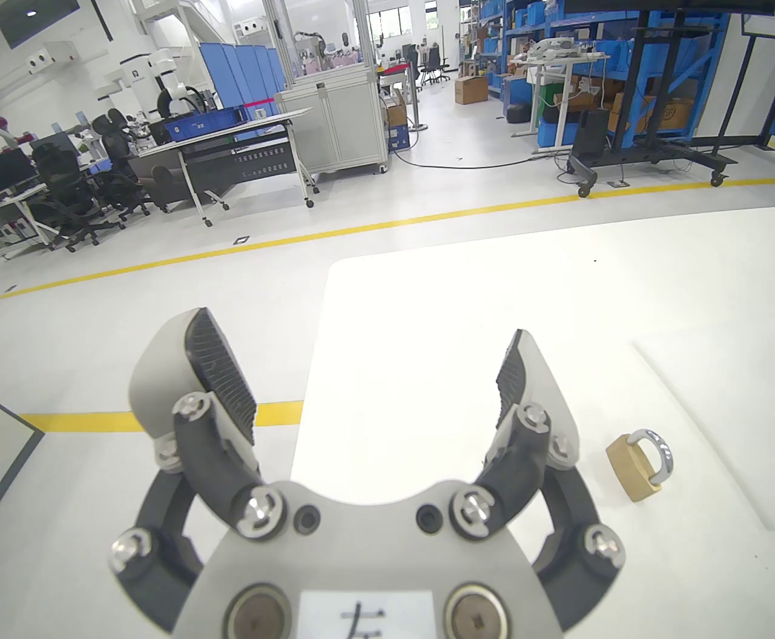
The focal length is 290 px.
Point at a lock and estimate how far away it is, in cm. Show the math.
Location: (639, 480)
Endpoints: (628, 434), (658, 490)
Size in pixels = √((658 − 628)² + (490 − 434)²) = 64 px
Actual size ≈ 4.4 cm
Distance = focal length × actual size ÷ size in pixels = 290 × 4.4 ÷ 64 = 19.9 cm
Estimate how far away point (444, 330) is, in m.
0.374
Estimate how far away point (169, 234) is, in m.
2.798
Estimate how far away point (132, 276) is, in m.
2.284
